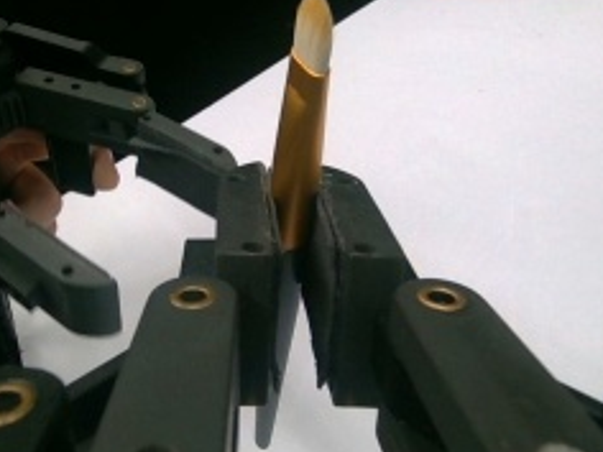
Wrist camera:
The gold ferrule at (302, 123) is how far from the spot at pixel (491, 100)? ~12.2 in
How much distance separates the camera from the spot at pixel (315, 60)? ~3.5 in
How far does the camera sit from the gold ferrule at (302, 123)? ~3.6 in
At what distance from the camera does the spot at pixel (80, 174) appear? ~8.1 in
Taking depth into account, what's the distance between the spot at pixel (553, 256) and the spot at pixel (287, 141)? ~7.6 in
